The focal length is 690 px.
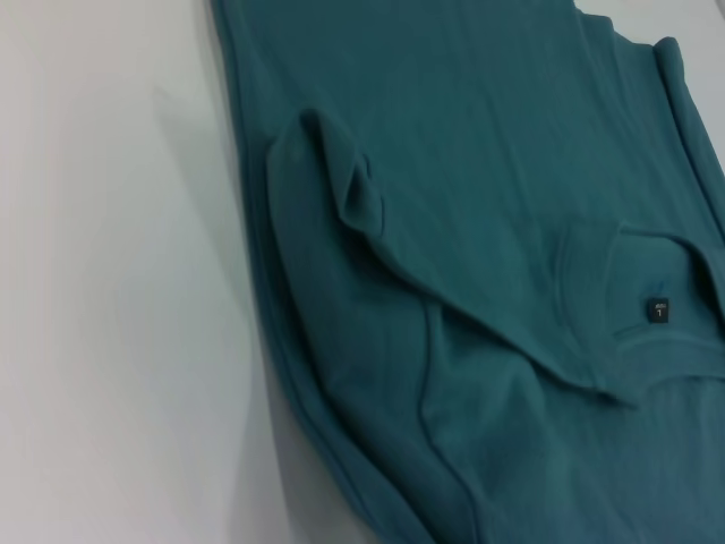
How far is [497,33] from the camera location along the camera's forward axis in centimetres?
44.4

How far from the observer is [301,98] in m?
0.30

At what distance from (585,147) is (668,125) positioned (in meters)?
0.15

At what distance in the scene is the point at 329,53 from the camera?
1.093 feet

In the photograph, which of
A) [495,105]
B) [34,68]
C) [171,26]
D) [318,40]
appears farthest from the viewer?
[495,105]

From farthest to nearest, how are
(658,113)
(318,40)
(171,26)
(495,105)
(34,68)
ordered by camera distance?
(658,113) > (495,105) > (318,40) > (171,26) > (34,68)

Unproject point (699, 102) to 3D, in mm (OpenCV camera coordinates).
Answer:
(322, -163, 652)

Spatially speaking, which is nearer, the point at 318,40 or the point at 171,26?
the point at 171,26

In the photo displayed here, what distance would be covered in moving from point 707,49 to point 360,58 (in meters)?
0.58

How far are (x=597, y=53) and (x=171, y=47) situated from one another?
370mm

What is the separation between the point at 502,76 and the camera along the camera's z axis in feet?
1.40

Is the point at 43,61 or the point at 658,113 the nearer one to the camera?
the point at 43,61

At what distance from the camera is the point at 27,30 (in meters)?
0.24

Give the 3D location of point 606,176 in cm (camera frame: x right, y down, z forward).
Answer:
(16.5, -6.6, 45.6)

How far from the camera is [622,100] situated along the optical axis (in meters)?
0.53

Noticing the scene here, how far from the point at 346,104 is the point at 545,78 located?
0.630ft

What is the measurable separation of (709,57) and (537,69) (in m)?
0.40

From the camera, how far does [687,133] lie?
568 millimetres

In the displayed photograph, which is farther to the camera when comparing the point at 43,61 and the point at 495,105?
the point at 495,105

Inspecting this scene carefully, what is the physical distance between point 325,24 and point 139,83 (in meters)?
0.11

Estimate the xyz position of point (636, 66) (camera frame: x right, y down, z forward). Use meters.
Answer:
(0.229, -0.172, 0.569)

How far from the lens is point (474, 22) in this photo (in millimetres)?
429

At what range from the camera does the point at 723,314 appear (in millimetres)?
475
